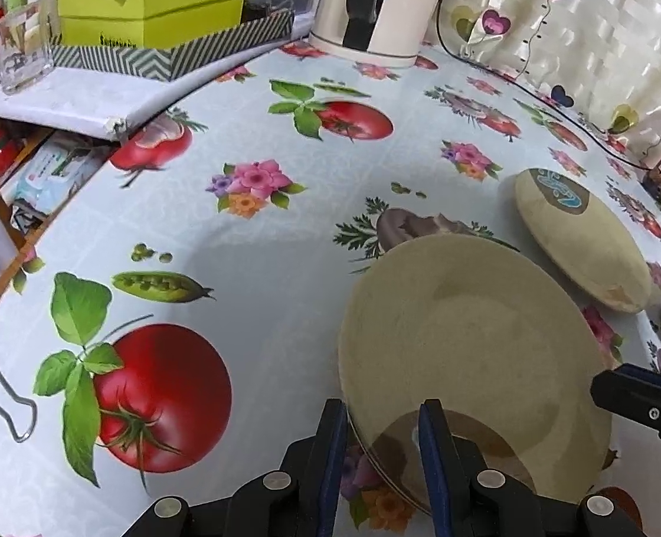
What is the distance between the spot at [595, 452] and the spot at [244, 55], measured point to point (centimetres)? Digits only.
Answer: 48.6
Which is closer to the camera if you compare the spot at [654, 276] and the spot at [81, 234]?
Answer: spot at [81, 234]
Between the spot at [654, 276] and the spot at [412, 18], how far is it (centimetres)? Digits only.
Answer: 39.2
